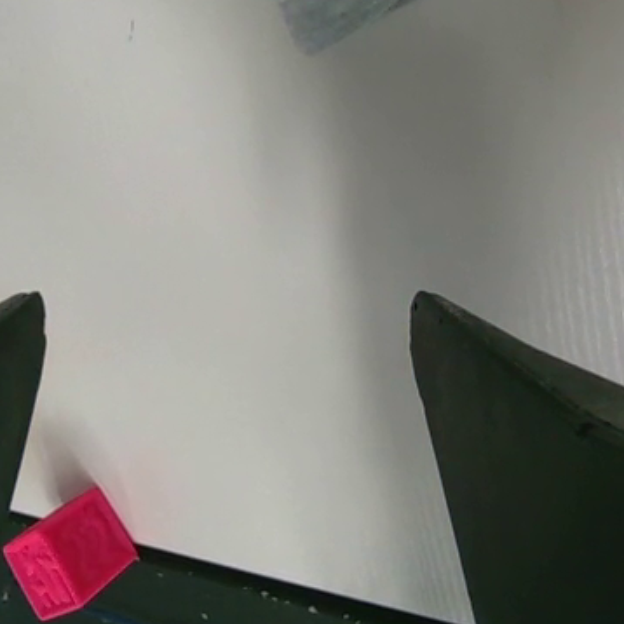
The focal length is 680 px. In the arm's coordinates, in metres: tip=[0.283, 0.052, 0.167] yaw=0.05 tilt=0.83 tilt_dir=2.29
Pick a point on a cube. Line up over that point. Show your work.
Cube: pixel (68, 555)
Going straight down, the gripper lands at: (446, 186)
Gap right in the image: about -0.211 m
Gap up in the image: about -0.257 m
Image right, in the arm's axes = (cos(yaw), sin(yaw)) = (cos(0.05), sin(0.05)) = (0.999, 0.050)
Image up, in the arm's axes = (-sin(yaw), cos(yaw)) = (-0.050, 0.999)
Move = gap right * image right + gap up * image up = -0.211 * (0.999, 0.050) + (-0.257) * (-0.050, 0.999) = (-0.198, -0.267) m
Target = tip + move = (0.283, 0.052) + (-0.198, -0.267) = (0.085, -0.215) m
Distance to move = sqrt((-0.198)^2 + (-0.267)^2) = 0.332 m
Lined up before the move (within 0.02 m)? 0.332 >= 0.02, so no
